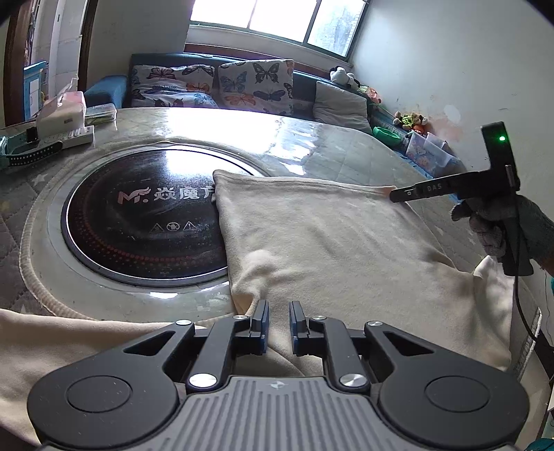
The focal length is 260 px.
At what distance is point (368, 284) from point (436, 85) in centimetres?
260.2

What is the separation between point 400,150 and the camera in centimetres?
205.7

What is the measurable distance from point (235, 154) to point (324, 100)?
2.091 meters

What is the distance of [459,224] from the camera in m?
0.429

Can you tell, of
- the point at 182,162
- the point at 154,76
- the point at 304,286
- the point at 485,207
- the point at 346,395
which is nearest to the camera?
the point at 346,395

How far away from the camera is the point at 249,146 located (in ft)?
1.294

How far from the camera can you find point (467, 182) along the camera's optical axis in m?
0.234

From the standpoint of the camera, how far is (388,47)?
210.0 centimetres

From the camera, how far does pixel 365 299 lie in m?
0.209

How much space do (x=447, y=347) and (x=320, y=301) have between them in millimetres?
135

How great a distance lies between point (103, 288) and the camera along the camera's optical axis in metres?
0.155

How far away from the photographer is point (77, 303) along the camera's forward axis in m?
0.138

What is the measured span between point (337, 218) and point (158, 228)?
191 mm

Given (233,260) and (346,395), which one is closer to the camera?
(346,395)

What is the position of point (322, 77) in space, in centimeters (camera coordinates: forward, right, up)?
(236.2, 47.0, 180.2)

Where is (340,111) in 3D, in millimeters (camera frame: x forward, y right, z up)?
(2087, 561, 1204)

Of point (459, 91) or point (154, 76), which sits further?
point (459, 91)

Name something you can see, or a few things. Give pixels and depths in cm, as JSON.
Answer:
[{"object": "black round cooktop", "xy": [138, 222], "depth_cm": 21.4}, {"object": "cream garment", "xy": [328, 243], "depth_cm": 25.2}]
